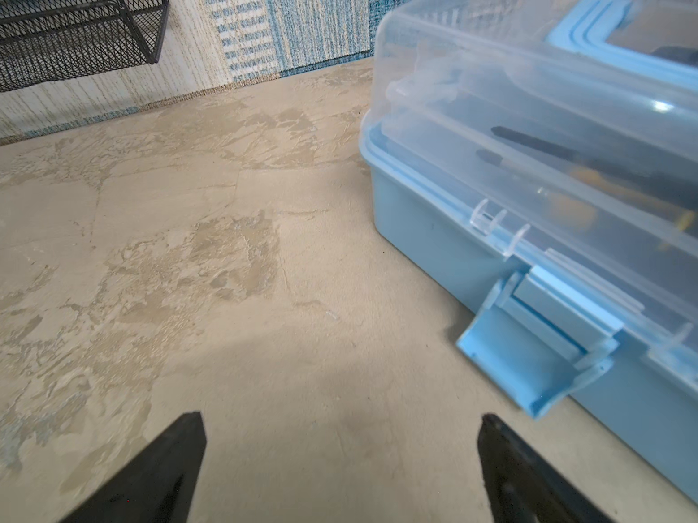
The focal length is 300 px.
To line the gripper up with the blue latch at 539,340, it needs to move 0.089 m to the right.
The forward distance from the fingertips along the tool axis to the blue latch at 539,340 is 0.041 m.
